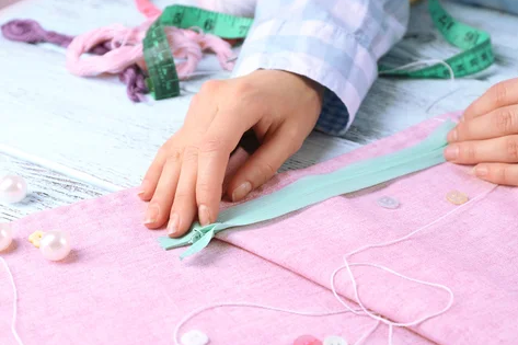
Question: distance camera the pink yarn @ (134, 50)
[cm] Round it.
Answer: Approximately 134 centimetres.

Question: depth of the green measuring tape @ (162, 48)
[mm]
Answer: Around 1332 millimetres.

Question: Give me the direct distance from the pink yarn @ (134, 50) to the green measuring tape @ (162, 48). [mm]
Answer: Close to 33 millimetres.

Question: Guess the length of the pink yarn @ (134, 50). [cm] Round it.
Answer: I make the pink yarn @ (134, 50) about 19 centimetres.

